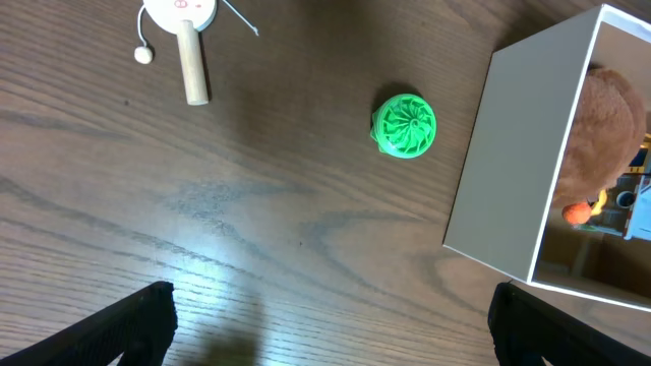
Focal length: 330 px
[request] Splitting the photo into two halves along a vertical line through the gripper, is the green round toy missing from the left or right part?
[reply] Left
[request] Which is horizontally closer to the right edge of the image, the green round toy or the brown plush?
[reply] The brown plush
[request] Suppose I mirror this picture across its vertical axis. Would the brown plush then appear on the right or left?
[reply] Left
